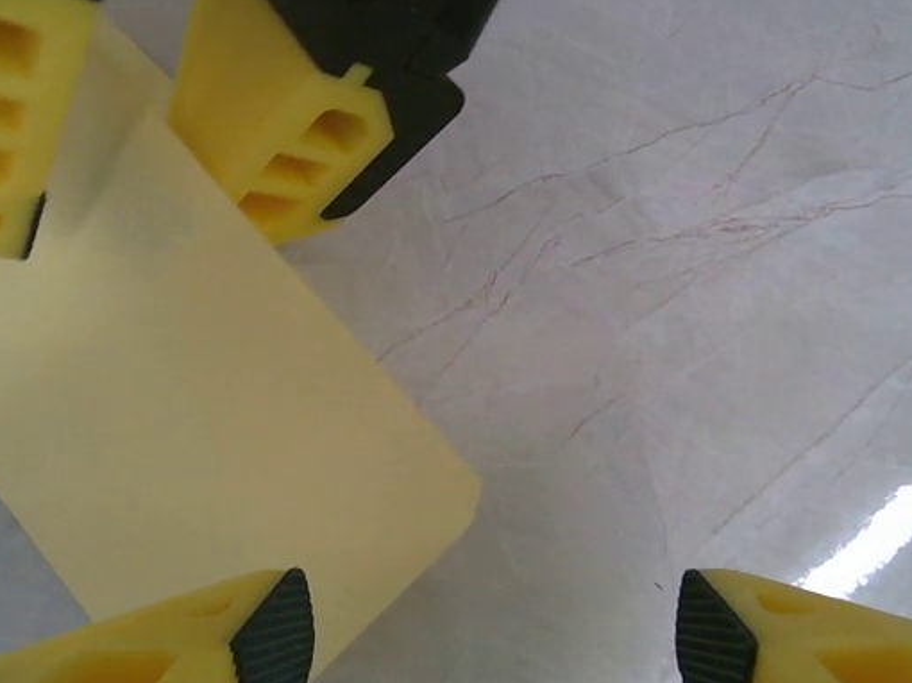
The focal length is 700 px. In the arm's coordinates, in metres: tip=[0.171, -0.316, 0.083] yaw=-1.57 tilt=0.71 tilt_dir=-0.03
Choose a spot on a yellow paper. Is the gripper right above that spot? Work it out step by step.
Yellow paper: at (161, 401)
Going straight down, the gripper lands at: (483, 574)
Error right in the image ≈ -0.060 m
Error up in the image ≈ 0.033 m
Image right, in the arm's axes = (cos(yaw), sin(yaw)) = (cos(-1.57), sin(-1.57)) = (0.001, -1.000)
Image up, in the arm's axes = (-sin(yaw), cos(yaw)) = (1.000, 0.001)
Move = error right × image right + error up × image up = -0.060 × (0.001, -1.000) + 0.033 × (1.000, 0.001) = (0.033, 0.060) m
New position = tip + move = (0.171, -0.316) + (0.033, 0.060) = (0.204, -0.256) m
Distance to move = √(0.033² + 0.060²) = 0.068 m
Lined up (within 0.02 m)? 0.068 ≥ 0.02, so no
